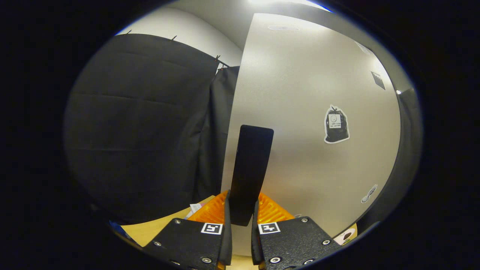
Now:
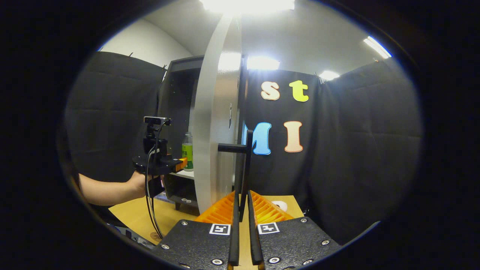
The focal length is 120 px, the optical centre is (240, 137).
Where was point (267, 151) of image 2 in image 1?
hidden
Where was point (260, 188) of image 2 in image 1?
hidden
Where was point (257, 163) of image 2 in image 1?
hidden
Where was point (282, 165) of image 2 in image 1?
hidden
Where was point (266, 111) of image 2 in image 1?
hidden
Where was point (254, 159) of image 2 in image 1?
hidden
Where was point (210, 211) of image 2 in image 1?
on the gripper
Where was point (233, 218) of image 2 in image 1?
on the gripper
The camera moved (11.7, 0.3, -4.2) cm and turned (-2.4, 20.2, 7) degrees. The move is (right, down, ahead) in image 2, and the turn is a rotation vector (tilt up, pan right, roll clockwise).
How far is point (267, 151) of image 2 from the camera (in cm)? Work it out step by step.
In image 1: hidden, so can't triangulate
Depth by eye ≈ 94.8 cm
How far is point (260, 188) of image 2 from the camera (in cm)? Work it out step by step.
In image 1: hidden, so can't triangulate
Depth by eye ≈ 90.7 cm
